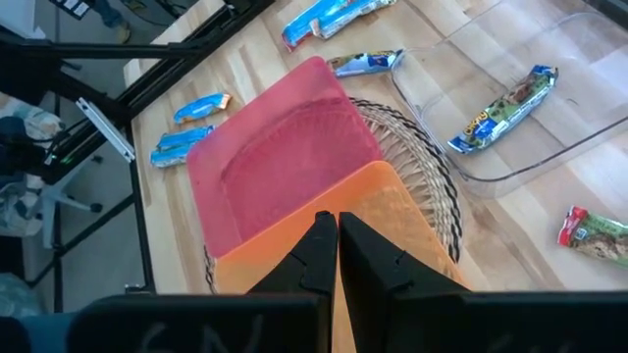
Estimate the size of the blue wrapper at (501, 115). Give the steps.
Real size ≈ 13.3 cm
Opposite edges: (459, 152), (557, 69)
Size in pixels = √((557 - 459)² + (152 - 69)²) = 128 px
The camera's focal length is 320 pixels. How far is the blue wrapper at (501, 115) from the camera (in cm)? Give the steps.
Distance = focal length × real size / size in pixels = 320 × 13.3 / 128 = 33.2 cm
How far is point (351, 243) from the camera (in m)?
0.08
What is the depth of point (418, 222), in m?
0.37
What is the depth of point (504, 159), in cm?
35.8
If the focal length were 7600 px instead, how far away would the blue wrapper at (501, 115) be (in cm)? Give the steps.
Distance = focal length × real size / size in pixels = 7600 × 13.3 / 128 = 789.7 cm
